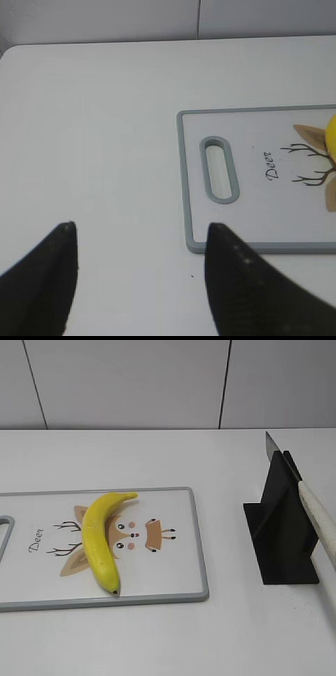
<question>Would the hand remain short of the cutting board at (259,210) following a 11 cm forward move along its axis?</question>
<answer>Yes.</answer>
<question>Looking at the gripper, is the cutting board at (259,210) off to its left or its right?</question>
<answer>Right.</answer>
